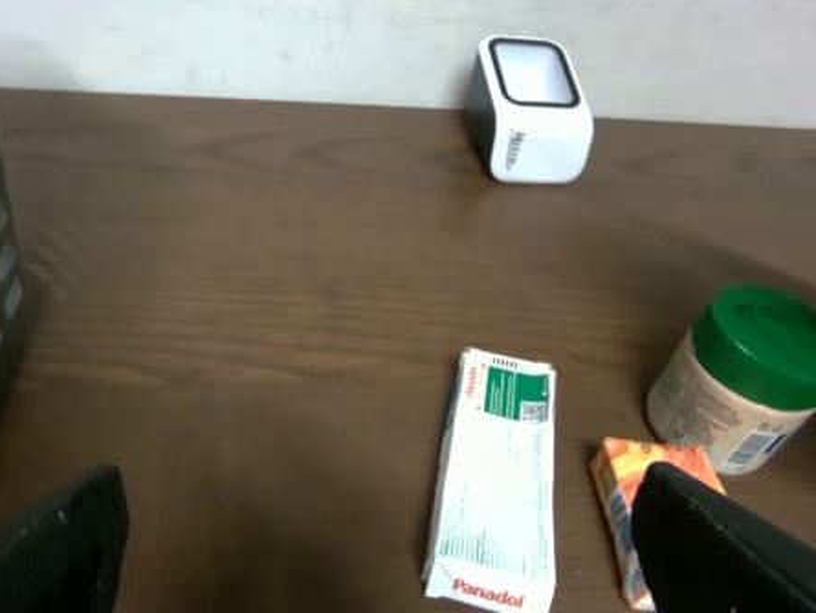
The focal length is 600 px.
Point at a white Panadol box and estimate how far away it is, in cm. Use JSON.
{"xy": [492, 538], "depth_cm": 25.5}
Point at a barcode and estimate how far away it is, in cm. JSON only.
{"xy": [756, 441], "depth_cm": 29.0}
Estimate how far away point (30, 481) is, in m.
0.28
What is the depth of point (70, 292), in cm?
36.9
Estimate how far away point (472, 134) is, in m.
0.58
